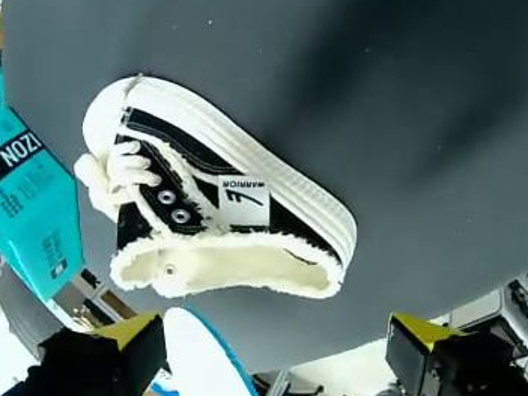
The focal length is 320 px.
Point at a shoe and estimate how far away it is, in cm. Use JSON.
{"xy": [211, 213], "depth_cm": 19.3}
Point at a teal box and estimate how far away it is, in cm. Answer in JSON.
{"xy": [20, 190], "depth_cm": 36.1}
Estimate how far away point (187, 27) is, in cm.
20.2
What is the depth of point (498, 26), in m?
0.119
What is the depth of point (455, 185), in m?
0.186
